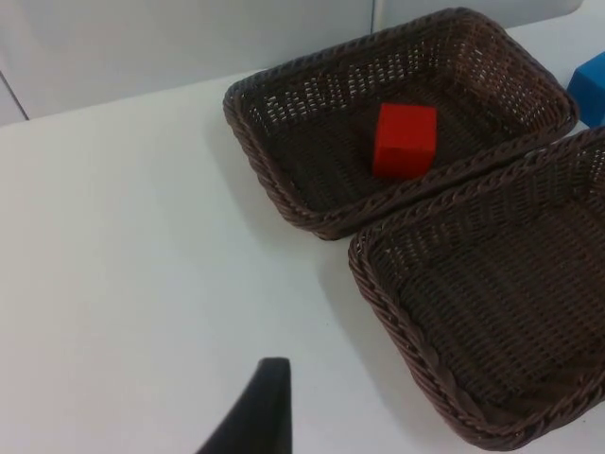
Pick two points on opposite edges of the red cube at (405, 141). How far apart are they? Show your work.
Physical size ≈ 5.3 cm
Opposite edges: (374, 139), (436, 144)
Size in pixels = √((436 - 374)² + (144 - 139)²) = 62 px
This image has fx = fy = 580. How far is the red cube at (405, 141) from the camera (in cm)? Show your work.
Distance = focal length × physical size / size in pixels = 580 × 5.3 / 62 = 49.6 cm
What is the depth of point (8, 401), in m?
0.461
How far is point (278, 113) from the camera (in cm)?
58.1
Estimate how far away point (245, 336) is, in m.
0.485
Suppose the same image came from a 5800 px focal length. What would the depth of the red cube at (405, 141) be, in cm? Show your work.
Distance = focal length × physical size / size in pixels = 5800 × 5.3 / 62 = 495.8 cm
